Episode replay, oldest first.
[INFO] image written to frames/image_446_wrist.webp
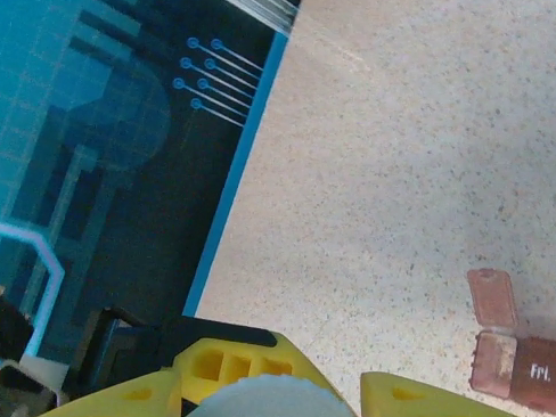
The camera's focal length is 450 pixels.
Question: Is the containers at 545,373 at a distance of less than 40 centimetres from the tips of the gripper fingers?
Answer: Yes

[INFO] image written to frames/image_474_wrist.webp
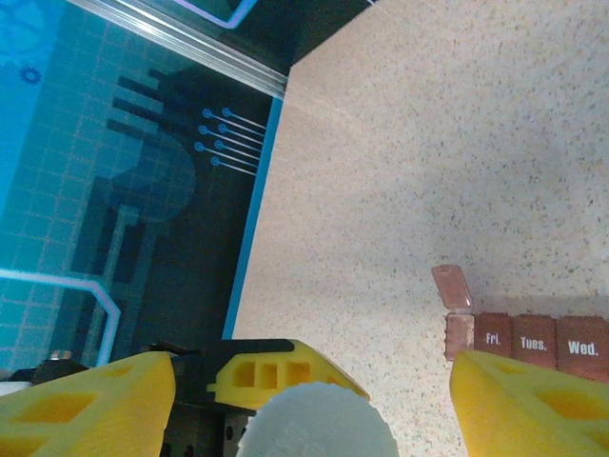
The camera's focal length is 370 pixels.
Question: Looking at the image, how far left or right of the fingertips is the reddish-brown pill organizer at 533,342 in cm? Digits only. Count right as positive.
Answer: 15

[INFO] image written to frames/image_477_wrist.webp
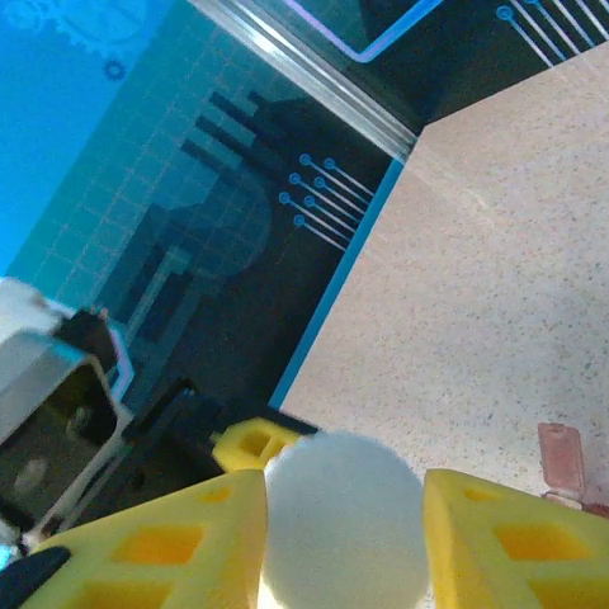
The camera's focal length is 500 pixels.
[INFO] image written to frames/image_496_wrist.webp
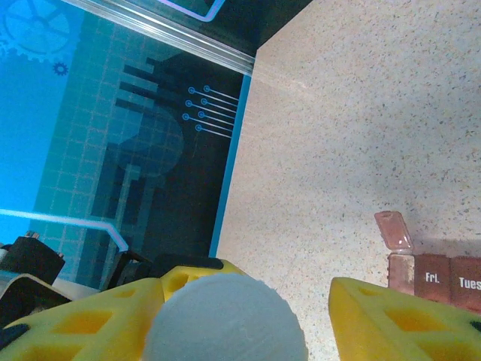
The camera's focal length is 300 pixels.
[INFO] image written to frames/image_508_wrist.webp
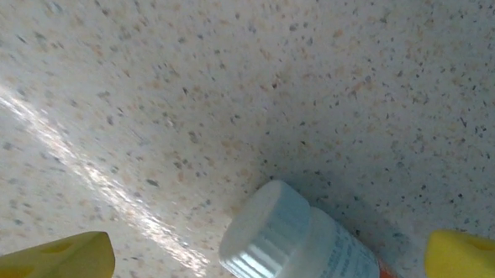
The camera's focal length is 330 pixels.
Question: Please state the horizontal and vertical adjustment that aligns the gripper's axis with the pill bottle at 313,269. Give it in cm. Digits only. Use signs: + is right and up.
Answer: [2, -3]

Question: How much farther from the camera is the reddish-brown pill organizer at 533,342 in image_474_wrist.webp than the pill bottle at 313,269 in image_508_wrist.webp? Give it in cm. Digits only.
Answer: 13

